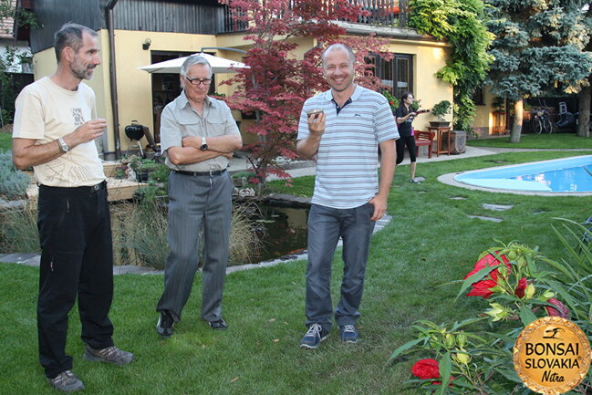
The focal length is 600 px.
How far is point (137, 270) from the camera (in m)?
5.293
